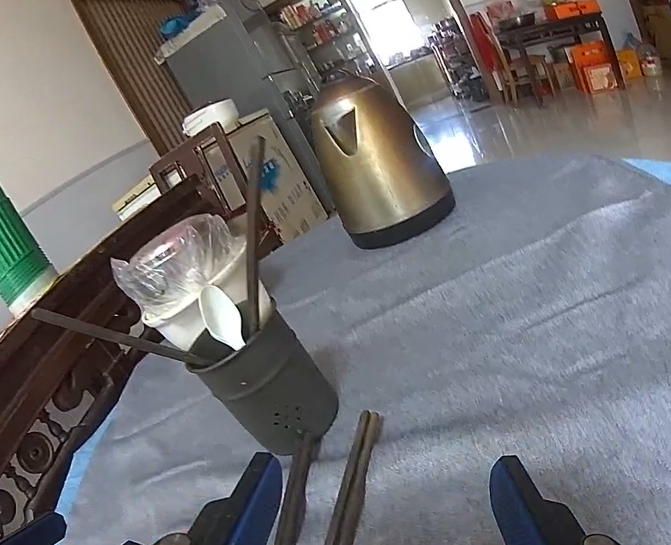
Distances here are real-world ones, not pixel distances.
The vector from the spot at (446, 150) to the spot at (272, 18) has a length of 2.5 meters.
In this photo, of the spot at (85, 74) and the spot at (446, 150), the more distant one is the spot at (446, 150).
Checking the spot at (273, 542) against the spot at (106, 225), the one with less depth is the spot at (273, 542).
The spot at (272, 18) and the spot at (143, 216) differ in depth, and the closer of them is the spot at (143, 216).
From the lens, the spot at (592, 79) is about 3.1 meters away.
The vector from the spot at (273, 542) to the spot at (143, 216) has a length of 0.7 meters.
